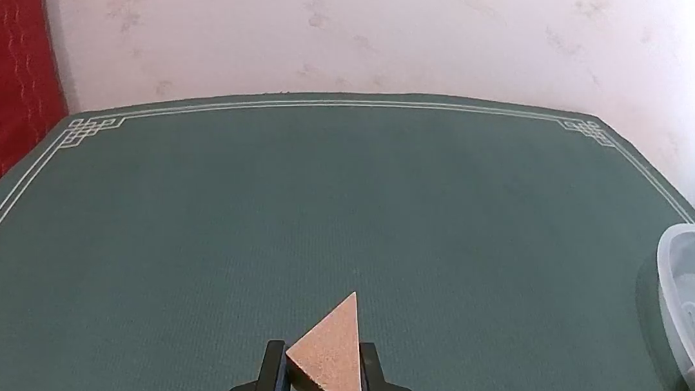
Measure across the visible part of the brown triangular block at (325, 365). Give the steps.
True size ≈ 1.9 cm
Edges: (290, 368), (360, 364)
Size in pixels = √((360 − 290)² + (368 − 364)²) = 70 px
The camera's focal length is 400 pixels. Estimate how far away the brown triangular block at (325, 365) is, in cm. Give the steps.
Distance = focal length × true size ÷ size in pixels = 400 × 1.9 ÷ 70 = 10.9 cm
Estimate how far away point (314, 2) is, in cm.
41.5
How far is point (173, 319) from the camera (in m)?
0.213
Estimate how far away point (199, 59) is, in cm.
46.2
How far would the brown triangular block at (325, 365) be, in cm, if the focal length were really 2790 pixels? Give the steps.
Distance = focal length × true size ÷ size in pixels = 2790 × 1.9 ÷ 70 = 75.7 cm
